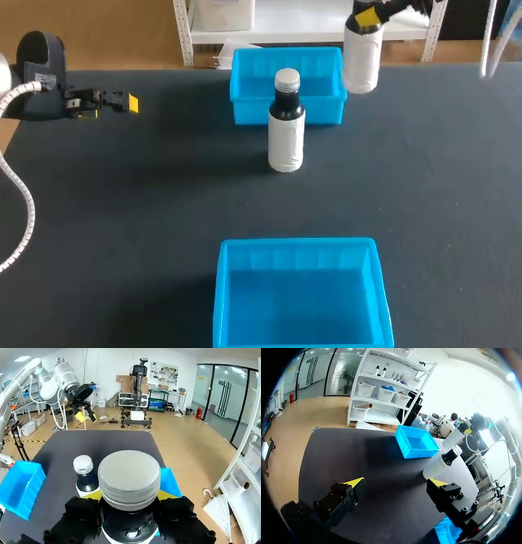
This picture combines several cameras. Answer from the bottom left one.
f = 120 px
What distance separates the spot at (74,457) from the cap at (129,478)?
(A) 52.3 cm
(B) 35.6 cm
A
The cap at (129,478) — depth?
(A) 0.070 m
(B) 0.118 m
A
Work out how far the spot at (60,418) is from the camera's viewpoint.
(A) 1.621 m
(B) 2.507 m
B
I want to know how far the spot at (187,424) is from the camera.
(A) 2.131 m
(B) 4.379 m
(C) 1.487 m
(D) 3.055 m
D
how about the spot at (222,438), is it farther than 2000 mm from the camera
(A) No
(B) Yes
B
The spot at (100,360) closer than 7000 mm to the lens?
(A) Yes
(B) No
A
